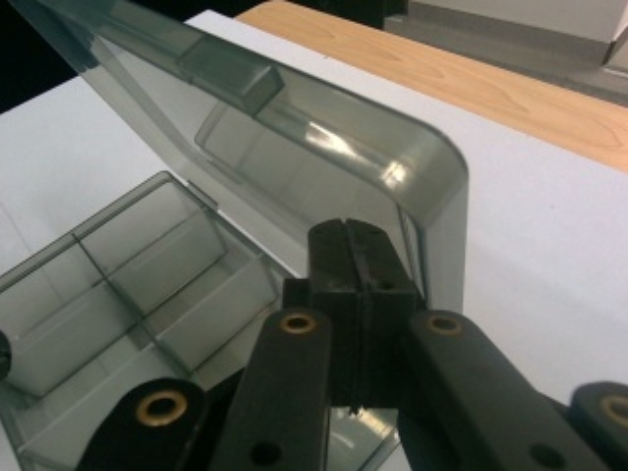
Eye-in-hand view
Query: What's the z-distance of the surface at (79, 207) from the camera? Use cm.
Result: Close to 31.2cm.
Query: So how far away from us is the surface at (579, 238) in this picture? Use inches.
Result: It's about 9.6in away.
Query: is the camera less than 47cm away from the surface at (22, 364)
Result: Yes.
